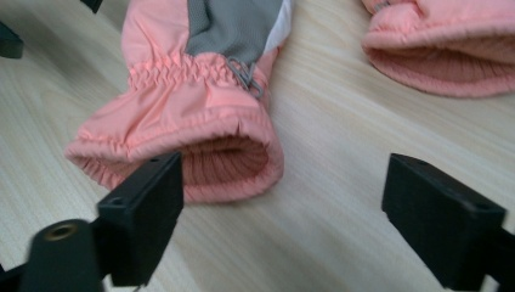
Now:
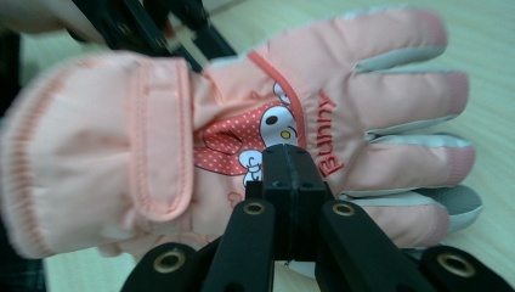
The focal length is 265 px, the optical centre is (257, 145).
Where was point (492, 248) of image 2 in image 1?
[354, 69]
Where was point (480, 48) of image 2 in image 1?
out of view
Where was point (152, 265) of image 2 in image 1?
on the gripper
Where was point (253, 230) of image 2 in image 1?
on the gripper
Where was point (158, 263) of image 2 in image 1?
on the gripper
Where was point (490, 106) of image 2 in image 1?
out of view
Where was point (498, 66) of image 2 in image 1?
out of view
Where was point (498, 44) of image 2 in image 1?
out of view
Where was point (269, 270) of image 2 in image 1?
on the gripper
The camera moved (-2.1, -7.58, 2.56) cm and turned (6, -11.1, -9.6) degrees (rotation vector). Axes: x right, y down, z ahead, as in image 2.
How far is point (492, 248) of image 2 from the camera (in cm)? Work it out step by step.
Match in image 1: (354, 69)
Lens distortion: small
Without the rotation = (354, 69) rotated by (-6, 11.1, 9.6) degrees = (425, 115)
Parallax in y = 115 - 248 = -133 px
Pixels from centre = 115 - 145 = -30 px
Depth = (focal length * move down - pixels from centre * move ahead) / parallax = (265 * (-7.58) - (-30) * 2.56) / (-133) = (-2008.7 - (-76.8)) / (-133) = -1931.9 / (-133) = 14.5 cm
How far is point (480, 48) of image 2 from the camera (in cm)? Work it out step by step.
Match in image 1: out of view, so can't triangulate
Estimated depth ~ 23.6 cm
